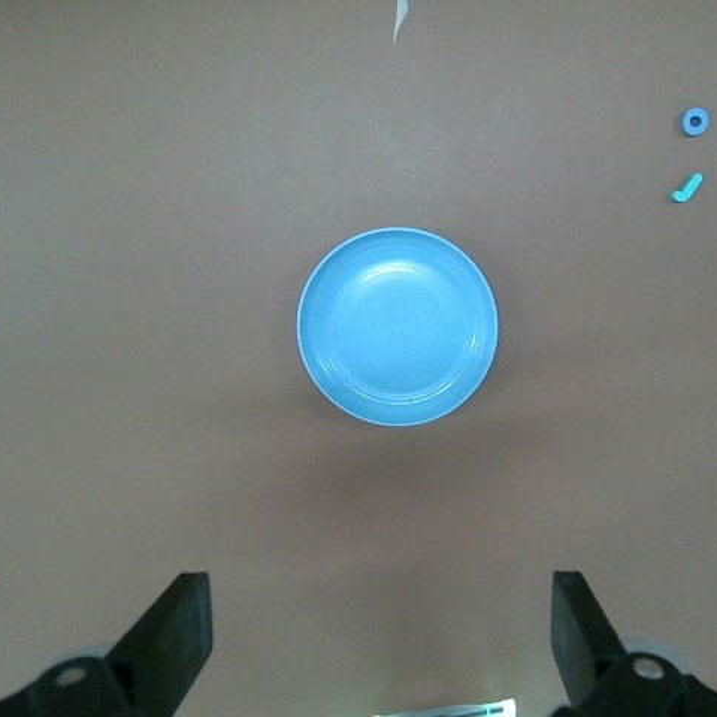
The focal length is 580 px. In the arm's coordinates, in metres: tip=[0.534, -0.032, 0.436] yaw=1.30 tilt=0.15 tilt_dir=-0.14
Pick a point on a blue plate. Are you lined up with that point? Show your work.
Blue plate: at (396, 324)
Where the gripper would land: (401, 327)
Gap right in the image ~ -0.004 m
Gap up in the image ~ 0.002 m
Image right, in the arm's axes = (cos(yaw), sin(yaw)) = (cos(1.30), sin(1.30)) = (0.267, 0.964)
Image up, in the arm's axes = (-sin(yaw), cos(yaw)) = (-0.964, 0.267)
Move = gap right * image right + gap up * image up = -0.004 * (0.267, 0.964) + 0.002 * (-0.964, 0.267) = (-0.003, -0.003) m
New position = tip + move = (0.534, -0.032) + (-0.003, -0.003) = (0.531, -0.035) m
Length of the move = sqrt((-0.003)**2 + (-0.003)**2) = 0.004 m
Lined up (within 0.02 m)? 0.004 < 0.02, so yes
